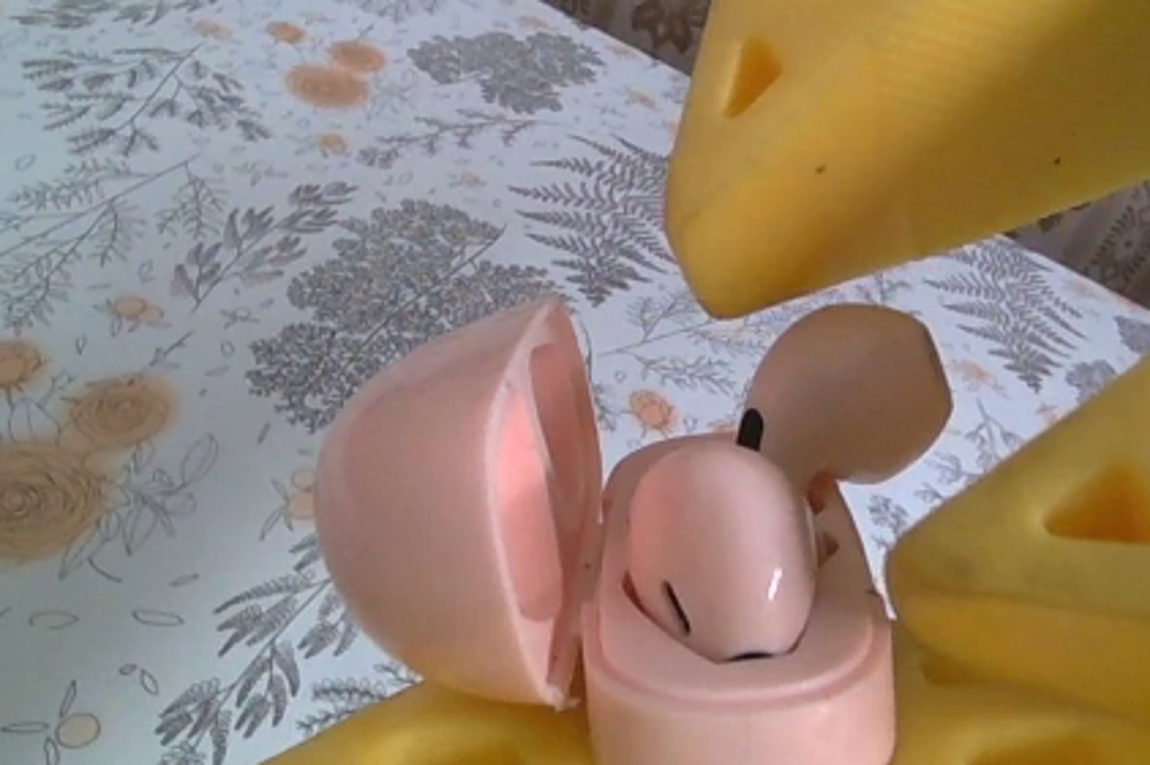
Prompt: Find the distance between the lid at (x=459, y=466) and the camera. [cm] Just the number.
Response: 6.2

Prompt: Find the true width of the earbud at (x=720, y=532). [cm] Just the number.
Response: 1.2

